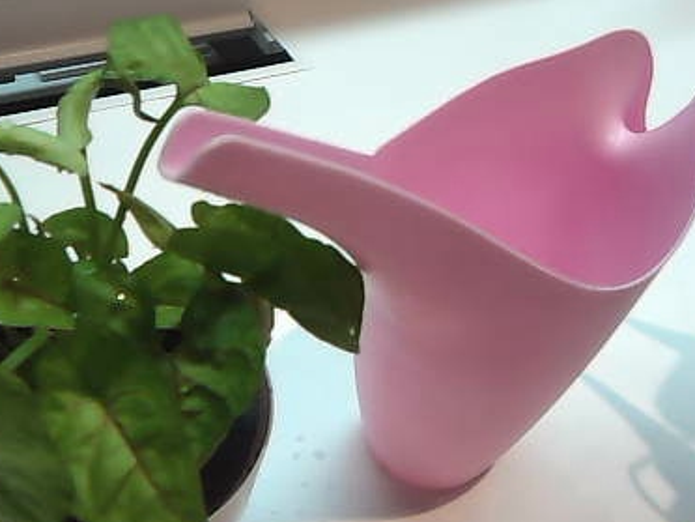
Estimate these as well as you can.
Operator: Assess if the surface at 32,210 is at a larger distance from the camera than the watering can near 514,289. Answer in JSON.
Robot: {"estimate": true}
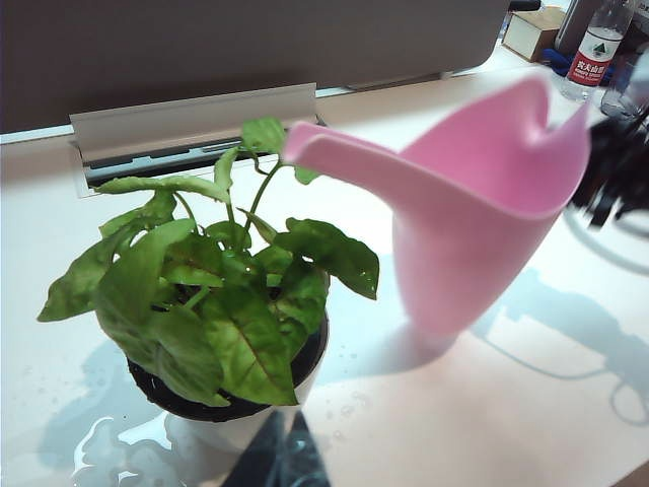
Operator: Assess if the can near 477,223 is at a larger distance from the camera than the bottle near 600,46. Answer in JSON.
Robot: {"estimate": false}
